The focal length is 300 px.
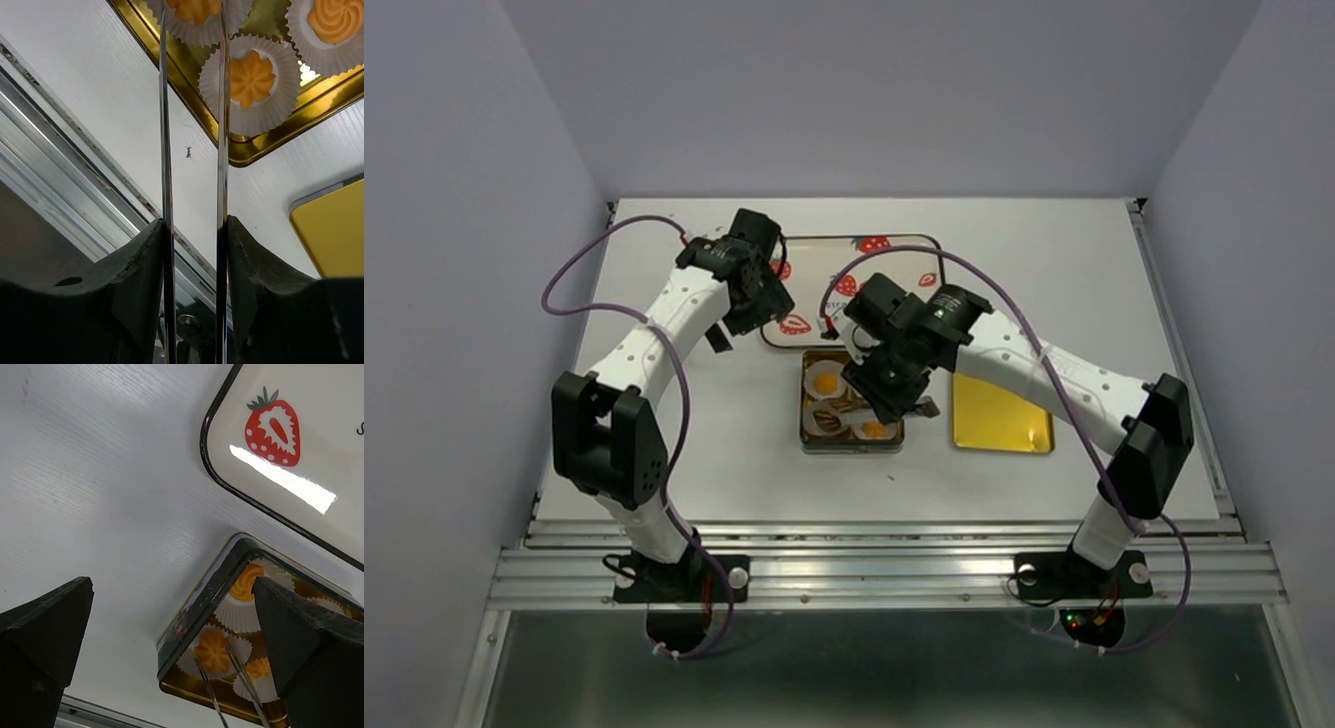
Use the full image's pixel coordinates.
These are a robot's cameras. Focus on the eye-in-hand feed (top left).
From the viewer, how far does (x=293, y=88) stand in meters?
0.226

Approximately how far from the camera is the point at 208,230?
34.9 cm

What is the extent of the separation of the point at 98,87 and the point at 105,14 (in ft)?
0.204

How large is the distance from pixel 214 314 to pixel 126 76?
1.105 ft

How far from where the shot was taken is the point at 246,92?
9.71 inches

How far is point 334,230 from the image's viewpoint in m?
0.316

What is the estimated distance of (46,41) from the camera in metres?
0.275

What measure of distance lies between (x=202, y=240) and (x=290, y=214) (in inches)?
4.25

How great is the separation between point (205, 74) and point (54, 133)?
180 millimetres

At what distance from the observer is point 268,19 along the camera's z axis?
0.715 feet

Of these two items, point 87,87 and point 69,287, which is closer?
point 69,287

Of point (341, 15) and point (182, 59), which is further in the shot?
point (182, 59)

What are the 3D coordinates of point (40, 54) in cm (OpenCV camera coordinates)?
(-12.8, -11.5, 28.2)

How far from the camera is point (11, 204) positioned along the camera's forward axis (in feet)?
1.246

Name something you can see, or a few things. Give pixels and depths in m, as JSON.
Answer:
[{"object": "cookies", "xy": [251, 79], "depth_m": 0.240}]

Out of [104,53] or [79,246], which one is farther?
[79,246]

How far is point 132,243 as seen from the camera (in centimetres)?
10.7

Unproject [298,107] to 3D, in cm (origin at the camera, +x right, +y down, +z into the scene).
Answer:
(10.2, -6.4, 25.3)
